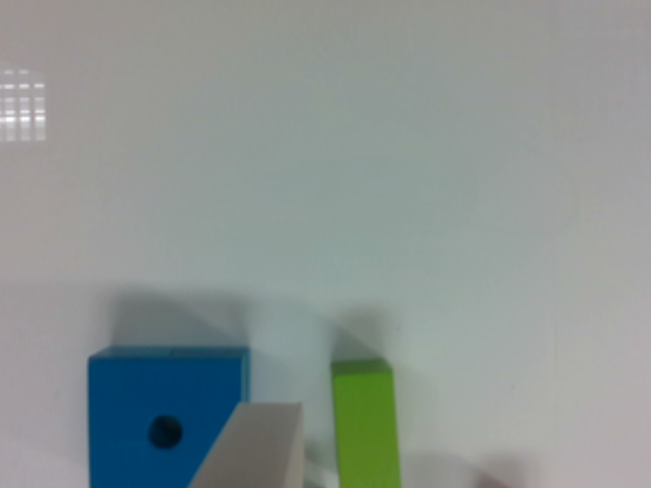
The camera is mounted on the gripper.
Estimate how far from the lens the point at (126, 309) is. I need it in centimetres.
Approximately 33.5 centimetres
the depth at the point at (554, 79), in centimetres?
Approximately 32.6 centimetres
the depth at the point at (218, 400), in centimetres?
Approximately 30.7 centimetres
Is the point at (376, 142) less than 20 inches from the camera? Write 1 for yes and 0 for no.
1
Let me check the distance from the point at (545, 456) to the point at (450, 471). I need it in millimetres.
Approximately 48 millimetres
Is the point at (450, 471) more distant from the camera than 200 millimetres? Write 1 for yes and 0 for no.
1
